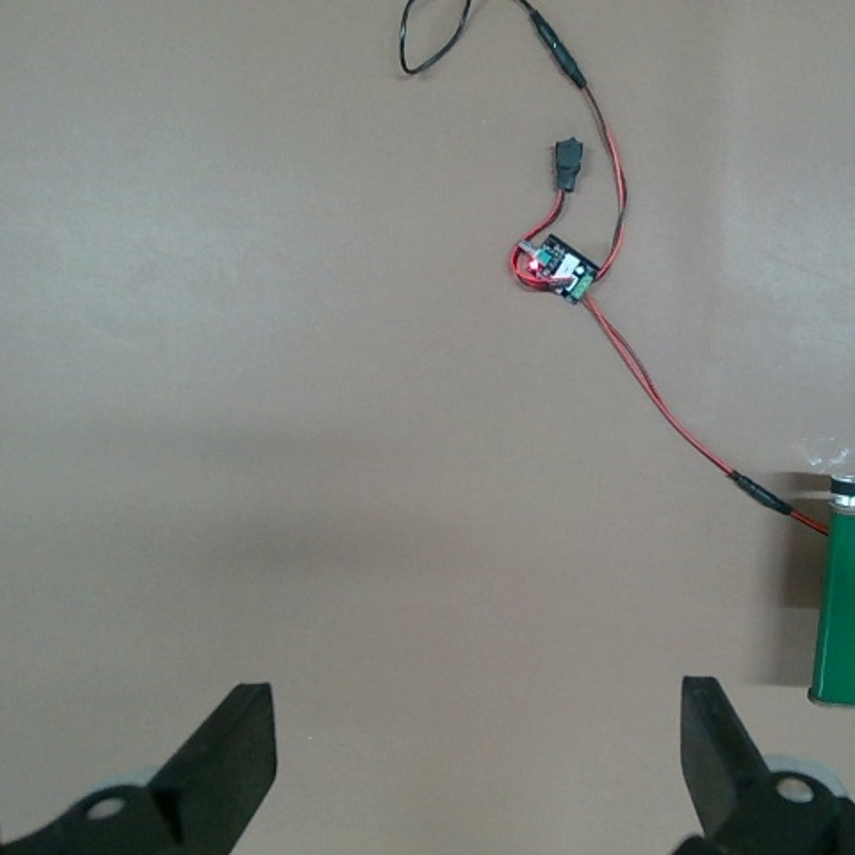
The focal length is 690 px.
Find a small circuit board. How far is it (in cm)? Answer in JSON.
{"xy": [558, 262], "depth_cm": 54.4}
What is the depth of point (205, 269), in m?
0.559
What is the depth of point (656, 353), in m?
0.564
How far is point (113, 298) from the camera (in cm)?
56.3
